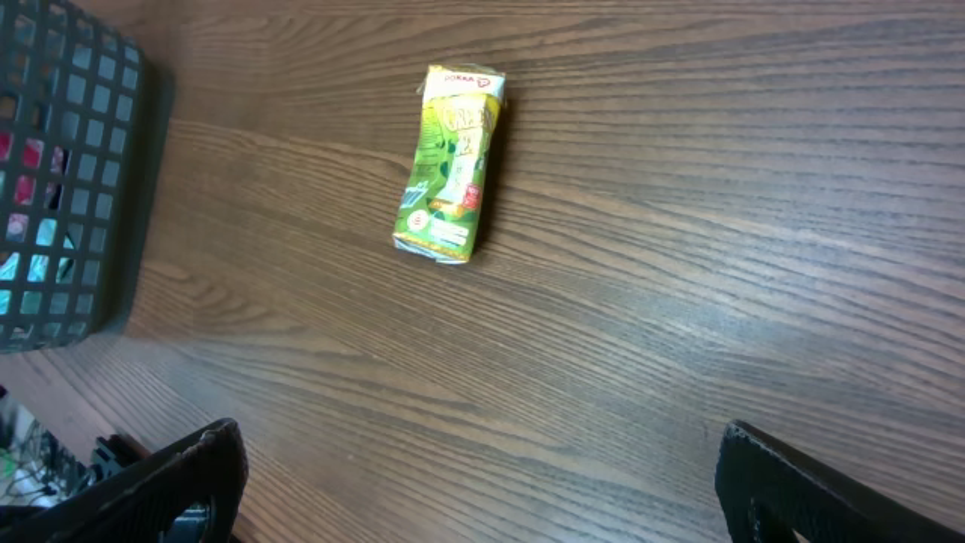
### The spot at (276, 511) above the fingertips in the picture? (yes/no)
no

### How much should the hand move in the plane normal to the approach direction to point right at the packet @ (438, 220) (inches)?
left 1.1 inches, then down 1.4 inches

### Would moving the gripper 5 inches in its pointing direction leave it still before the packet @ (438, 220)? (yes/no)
yes

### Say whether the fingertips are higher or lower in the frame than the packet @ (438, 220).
lower

